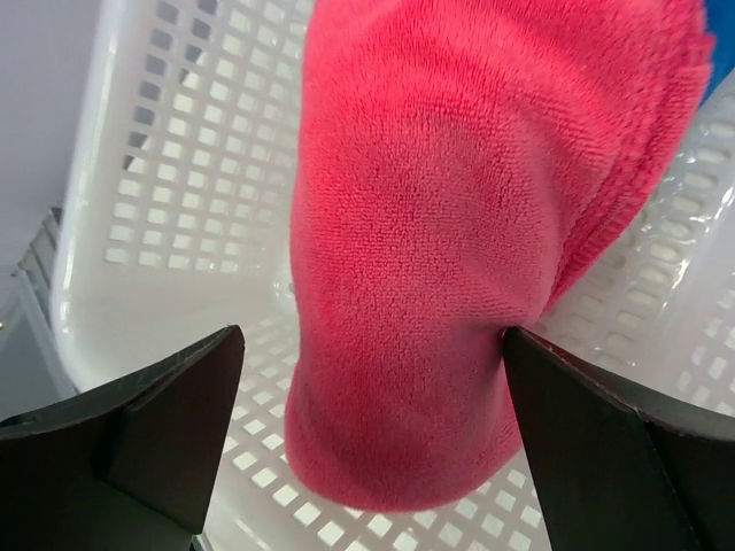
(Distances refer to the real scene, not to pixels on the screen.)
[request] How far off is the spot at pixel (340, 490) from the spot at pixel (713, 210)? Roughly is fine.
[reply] roughly 16 centimeters
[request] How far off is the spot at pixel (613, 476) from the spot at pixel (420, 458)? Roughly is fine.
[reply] roughly 6 centimeters
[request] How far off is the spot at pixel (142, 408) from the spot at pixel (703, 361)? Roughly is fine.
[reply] roughly 18 centimeters
